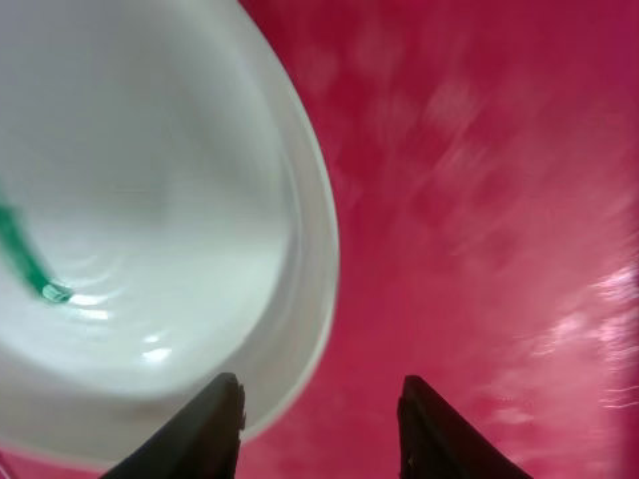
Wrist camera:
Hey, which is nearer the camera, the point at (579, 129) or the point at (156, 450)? the point at (156, 450)
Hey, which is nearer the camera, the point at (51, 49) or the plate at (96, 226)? the point at (51, 49)
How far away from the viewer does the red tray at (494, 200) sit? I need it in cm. about 12.5 cm
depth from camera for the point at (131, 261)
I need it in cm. about 14.5 cm
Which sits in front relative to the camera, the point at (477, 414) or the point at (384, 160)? the point at (384, 160)
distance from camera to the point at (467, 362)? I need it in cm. about 15.0 cm
